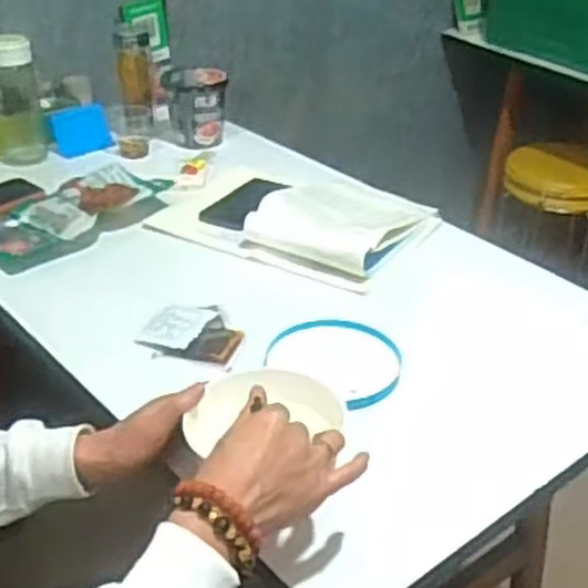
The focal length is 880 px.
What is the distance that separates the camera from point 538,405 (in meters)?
0.935

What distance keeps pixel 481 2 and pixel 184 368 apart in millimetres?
1586

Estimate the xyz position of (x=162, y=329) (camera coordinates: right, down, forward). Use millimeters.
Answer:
(-155, 42, 1040)

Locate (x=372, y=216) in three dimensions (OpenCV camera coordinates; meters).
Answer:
(0.117, -0.115, 1.292)

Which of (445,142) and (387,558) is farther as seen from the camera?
(445,142)

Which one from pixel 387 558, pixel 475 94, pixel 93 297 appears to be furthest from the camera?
pixel 475 94

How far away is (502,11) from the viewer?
2.130m

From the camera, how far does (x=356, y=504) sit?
0.812 meters

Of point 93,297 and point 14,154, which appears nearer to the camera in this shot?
point 93,297

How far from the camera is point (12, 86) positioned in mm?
1455

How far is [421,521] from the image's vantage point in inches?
31.40

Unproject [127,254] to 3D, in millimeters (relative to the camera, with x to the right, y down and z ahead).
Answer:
(-227, -55, 1214)

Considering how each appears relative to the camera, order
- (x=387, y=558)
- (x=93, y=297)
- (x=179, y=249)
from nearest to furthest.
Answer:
1. (x=387, y=558)
2. (x=93, y=297)
3. (x=179, y=249)

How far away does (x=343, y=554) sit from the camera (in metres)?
0.765

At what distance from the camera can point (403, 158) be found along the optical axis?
91.36 inches

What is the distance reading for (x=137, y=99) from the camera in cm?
156.6

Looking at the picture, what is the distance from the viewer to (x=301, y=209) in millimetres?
1253

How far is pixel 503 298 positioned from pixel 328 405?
0.404 m

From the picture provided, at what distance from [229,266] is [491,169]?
4.677ft

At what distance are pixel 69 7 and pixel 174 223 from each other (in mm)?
604

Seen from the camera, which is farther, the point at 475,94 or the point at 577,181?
the point at 475,94

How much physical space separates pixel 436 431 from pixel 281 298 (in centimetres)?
28.5

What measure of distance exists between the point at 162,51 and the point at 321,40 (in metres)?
0.403
